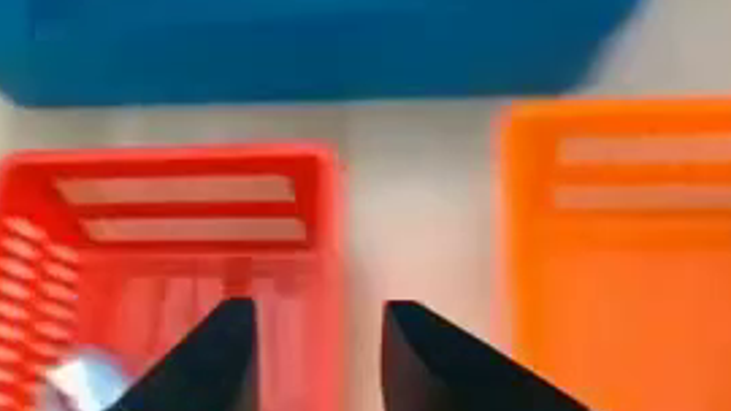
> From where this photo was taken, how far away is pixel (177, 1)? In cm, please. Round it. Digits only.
36
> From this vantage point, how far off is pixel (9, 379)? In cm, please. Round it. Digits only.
27
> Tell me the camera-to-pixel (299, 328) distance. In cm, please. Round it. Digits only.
30
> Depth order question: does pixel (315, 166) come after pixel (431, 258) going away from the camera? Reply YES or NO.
NO.
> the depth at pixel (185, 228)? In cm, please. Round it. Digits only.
30
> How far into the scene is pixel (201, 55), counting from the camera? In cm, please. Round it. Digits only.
29
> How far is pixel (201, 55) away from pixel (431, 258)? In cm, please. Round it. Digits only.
10
